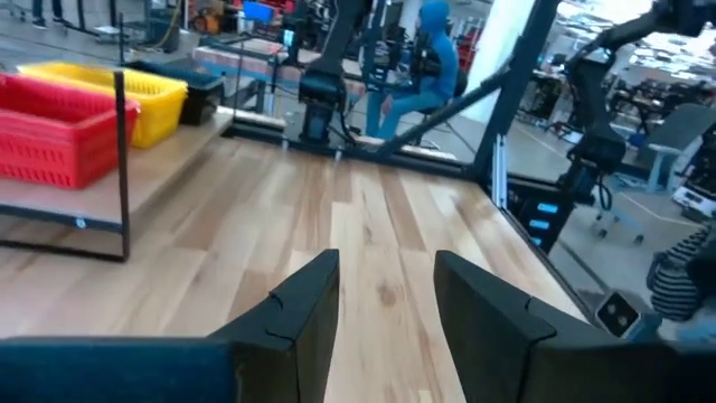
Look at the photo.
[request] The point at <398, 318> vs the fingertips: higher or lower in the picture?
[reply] Lower
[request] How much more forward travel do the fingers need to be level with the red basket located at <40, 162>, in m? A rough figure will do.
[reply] 0.22 meters
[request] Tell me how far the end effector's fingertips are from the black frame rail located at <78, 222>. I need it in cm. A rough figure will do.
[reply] 34 centimeters
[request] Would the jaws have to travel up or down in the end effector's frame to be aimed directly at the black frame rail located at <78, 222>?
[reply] Down
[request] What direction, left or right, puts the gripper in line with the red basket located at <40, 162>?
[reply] Left
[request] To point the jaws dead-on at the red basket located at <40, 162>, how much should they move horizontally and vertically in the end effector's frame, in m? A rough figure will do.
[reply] Left 0.30 meters; down 0.02 meters
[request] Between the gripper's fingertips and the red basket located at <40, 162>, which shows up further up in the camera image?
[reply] The red basket located at <40, 162>
